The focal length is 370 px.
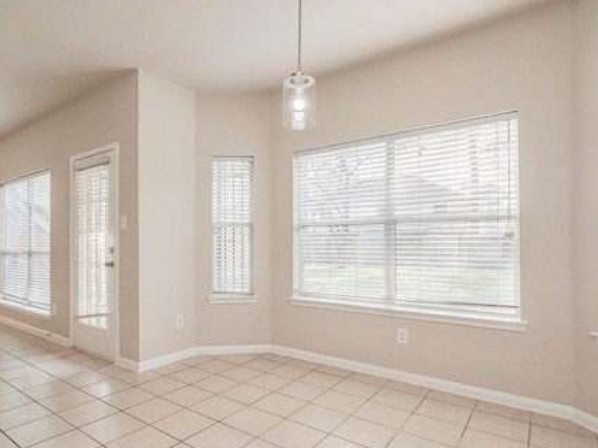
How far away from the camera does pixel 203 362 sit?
3536 mm

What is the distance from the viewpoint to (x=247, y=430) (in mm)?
2275

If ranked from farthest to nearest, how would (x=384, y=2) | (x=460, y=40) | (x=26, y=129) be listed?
(x=26, y=129), (x=460, y=40), (x=384, y=2)

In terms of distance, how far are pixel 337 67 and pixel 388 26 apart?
69 cm

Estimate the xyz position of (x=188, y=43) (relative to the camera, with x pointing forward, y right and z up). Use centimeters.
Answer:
(298, -92, 147)

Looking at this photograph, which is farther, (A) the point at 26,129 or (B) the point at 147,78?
(A) the point at 26,129

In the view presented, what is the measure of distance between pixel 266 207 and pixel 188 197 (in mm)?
844

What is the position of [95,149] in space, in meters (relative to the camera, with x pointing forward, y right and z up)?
(3.67, -2.17, 0.79)

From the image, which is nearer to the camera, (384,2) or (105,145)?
(384,2)

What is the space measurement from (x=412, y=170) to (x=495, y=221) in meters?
0.74

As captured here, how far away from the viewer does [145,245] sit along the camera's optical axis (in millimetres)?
3322

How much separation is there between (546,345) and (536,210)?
939 mm

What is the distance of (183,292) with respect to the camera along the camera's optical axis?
3691mm

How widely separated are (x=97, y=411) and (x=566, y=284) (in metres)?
3.36

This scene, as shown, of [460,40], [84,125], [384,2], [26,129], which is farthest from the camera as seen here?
[26,129]

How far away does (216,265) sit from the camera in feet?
12.9

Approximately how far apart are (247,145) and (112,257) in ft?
6.04

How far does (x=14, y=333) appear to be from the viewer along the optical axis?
4.32 metres

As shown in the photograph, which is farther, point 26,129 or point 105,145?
point 26,129

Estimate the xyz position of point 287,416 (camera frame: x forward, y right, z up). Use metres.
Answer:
(2.51, -0.10, -1.34)

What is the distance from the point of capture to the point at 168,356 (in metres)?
3.47

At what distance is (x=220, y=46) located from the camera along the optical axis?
3.05m

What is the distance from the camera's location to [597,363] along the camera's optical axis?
8.49ft
